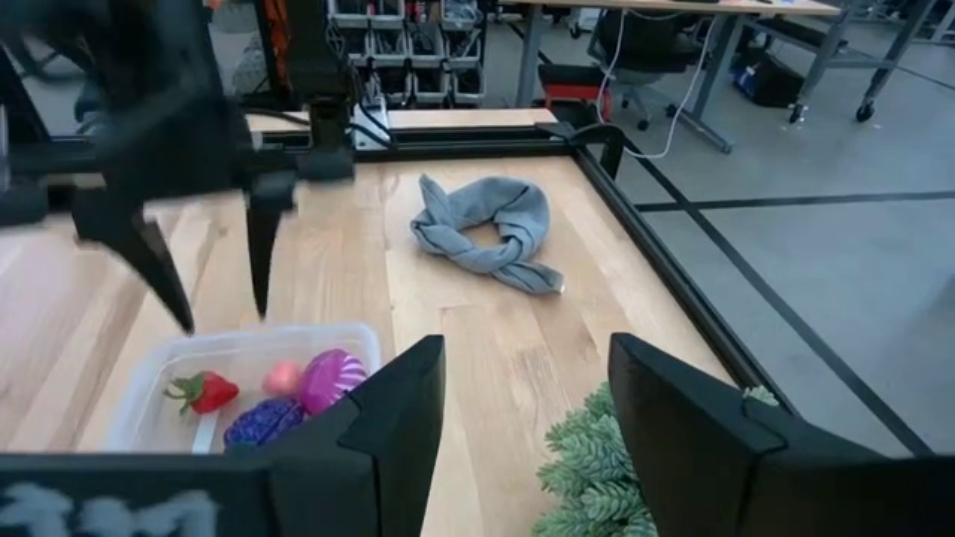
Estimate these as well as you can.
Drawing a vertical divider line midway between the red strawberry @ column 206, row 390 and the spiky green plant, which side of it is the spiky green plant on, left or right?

right

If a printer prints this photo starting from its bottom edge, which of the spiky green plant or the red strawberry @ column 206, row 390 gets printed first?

the spiky green plant

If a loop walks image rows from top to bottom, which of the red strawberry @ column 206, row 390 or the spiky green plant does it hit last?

the spiky green plant

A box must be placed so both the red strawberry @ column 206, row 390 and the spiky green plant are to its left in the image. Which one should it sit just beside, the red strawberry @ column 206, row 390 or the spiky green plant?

the spiky green plant

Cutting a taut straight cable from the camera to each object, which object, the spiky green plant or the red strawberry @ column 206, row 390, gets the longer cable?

the red strawberry

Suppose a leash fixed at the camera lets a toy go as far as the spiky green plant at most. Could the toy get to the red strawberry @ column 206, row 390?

no

